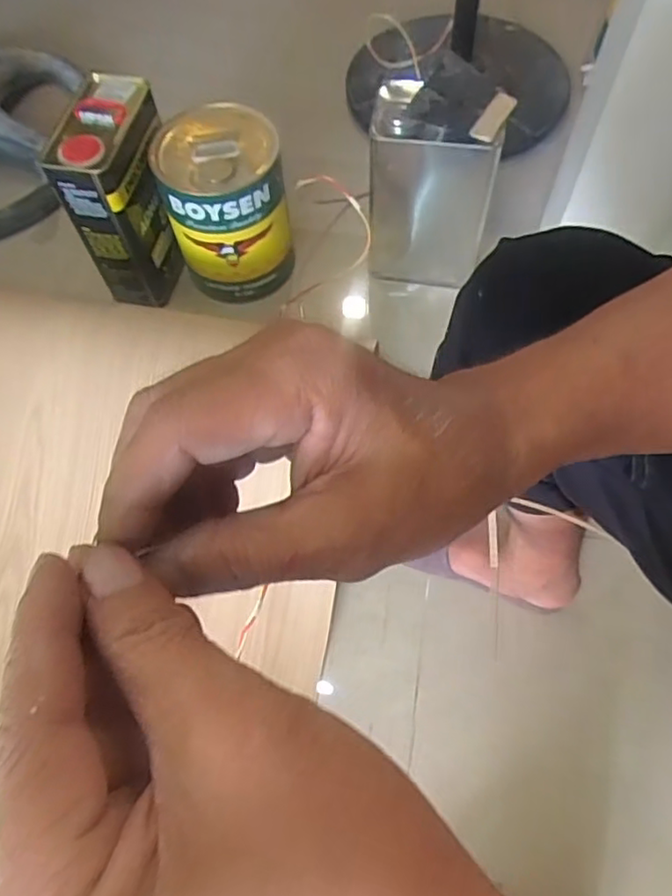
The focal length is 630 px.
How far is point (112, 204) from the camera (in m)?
0.82
